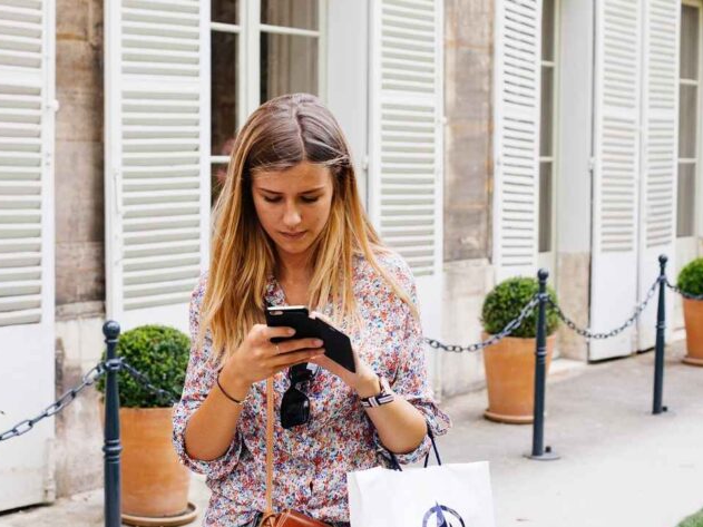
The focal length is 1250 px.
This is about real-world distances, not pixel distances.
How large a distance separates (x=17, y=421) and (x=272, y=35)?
3143mm

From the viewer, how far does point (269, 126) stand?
239cm

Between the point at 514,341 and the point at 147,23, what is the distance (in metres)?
3.40

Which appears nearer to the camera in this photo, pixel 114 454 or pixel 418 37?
pixel 114 454

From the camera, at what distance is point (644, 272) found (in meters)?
11.6

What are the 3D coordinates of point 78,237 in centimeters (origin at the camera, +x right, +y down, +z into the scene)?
(-139, -13, 631)

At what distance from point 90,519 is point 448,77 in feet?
14.9

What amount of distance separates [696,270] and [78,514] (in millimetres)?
6670

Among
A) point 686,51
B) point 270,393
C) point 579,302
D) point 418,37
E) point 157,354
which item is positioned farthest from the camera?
point 686,51

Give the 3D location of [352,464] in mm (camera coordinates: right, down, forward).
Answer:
(2, 386, 2404)

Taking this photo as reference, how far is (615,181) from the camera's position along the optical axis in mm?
11208

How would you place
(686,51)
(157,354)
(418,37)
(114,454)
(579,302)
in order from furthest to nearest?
(686,51)
(579,302)
(418,37)
(157,354)
(114,454)

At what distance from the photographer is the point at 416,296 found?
248cm

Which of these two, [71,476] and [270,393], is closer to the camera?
[270,393]

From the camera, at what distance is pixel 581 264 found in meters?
11.0

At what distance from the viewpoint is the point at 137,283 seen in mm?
6456

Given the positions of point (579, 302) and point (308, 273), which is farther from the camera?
point (579, 302)

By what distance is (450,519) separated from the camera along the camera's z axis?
7.69ft

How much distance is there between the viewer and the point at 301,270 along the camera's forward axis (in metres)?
2.49

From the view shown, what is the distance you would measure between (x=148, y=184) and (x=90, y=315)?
2.46ft

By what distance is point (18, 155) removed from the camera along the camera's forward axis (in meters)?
5.85

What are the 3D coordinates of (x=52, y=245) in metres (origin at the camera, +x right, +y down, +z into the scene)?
(-1.45, -0.09, 6.01)

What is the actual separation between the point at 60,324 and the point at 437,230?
340 centimetres
